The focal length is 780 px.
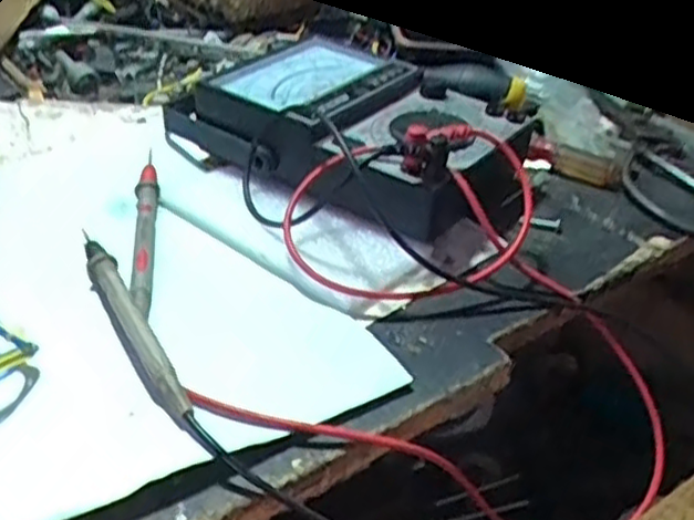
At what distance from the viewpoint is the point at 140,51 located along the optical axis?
0.57 meters

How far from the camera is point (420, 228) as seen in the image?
0.39 metres

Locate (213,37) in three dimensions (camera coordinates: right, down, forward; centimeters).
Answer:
(-9.7, -16.2, 56.5)

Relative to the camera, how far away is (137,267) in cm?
36.5

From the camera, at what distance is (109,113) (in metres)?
0.47

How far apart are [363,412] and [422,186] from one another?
117 millimetres

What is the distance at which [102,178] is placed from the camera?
0.43 metres

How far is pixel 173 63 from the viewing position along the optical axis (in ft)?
1.86

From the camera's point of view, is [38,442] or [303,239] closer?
[38,442]

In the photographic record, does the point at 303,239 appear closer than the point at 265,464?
No

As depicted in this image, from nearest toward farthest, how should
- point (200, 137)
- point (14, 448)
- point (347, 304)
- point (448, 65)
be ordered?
point (14, 448), point (347, 304), point (200, 137), point (448, 65)

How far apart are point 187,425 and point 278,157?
17.0 centimetres

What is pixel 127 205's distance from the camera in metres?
0.41

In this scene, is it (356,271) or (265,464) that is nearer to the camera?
(265,464)

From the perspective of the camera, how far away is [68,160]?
0.45 meters

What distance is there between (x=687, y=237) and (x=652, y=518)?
15.1cm

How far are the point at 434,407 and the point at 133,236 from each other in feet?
0.55

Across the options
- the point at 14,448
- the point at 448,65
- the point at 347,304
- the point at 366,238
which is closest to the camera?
the point at 14,448

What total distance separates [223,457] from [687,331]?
1.154ft

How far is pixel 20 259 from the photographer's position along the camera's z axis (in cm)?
37.5

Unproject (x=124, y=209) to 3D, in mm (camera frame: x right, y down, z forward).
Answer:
(-116, -26, 406)

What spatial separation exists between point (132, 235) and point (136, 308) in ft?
0.19

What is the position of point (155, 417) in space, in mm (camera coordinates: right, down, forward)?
(-73, 60, 295)
